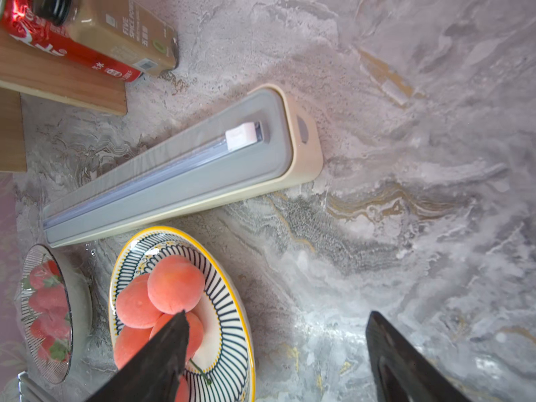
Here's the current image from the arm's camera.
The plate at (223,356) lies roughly 16.6 centimetres from the fingertips.
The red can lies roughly 29.3 centimetres from the fingertips.
